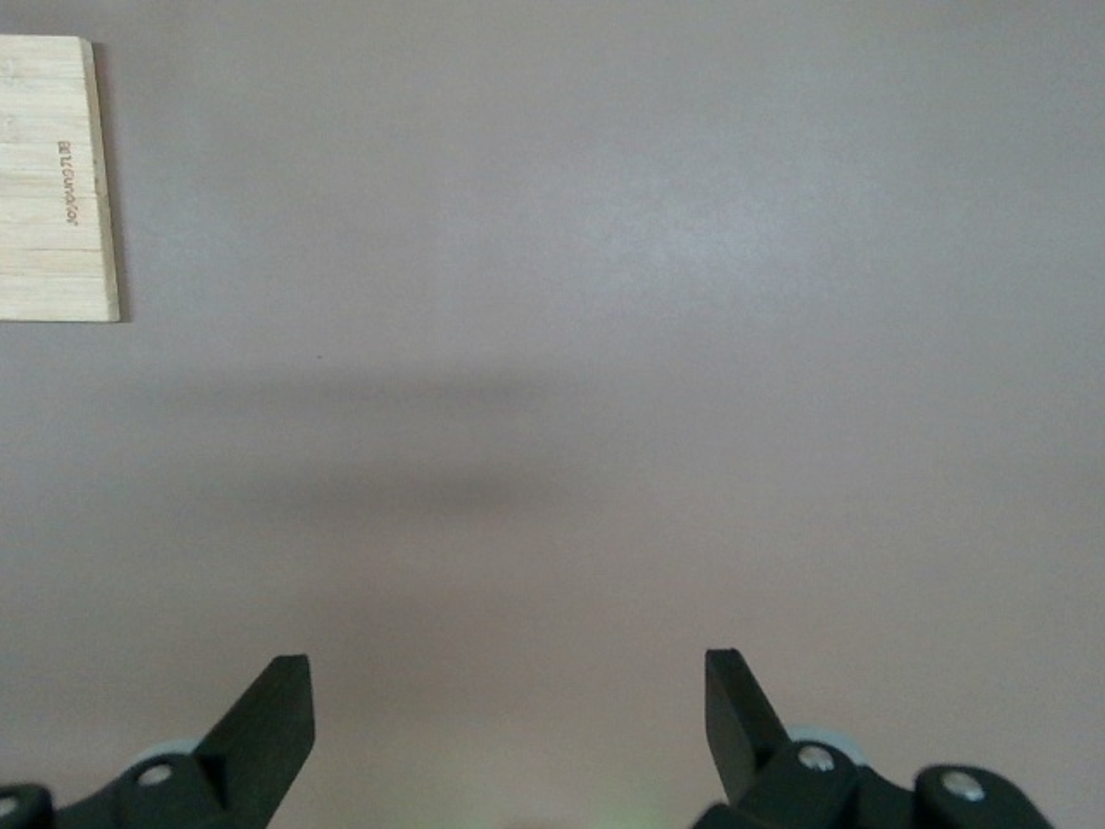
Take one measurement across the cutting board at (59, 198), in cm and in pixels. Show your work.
Actual size ≈ 23.6 cm
Edge pixels: (59, 37), (59, 320)
Apparent size = 320 - 37 = 283 px
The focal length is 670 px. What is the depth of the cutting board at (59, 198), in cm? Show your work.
Depth = focal length * actual size / apparent size = 670 * 23.6 / 283 = 55.9 cm
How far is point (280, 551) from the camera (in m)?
0.654
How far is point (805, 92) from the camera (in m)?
0.563
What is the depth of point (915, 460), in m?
0.619
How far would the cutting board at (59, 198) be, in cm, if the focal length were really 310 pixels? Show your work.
Depth = focal length * actual size / apparent size = 310 * 23.6 / 283 = 25.9 cm
